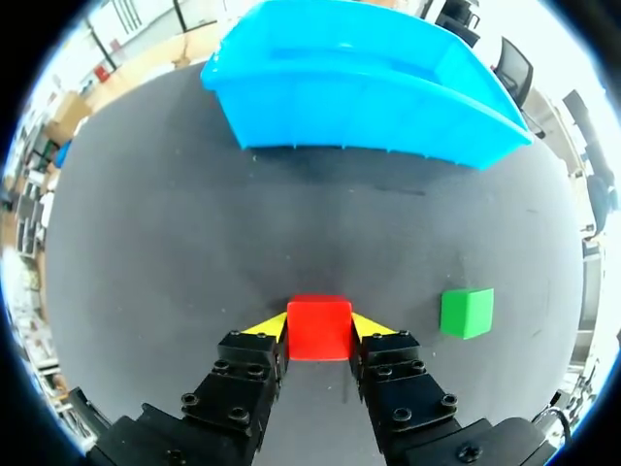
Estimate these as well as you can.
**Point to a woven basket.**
Not in frame.

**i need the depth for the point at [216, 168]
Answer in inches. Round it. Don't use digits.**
Five inches.

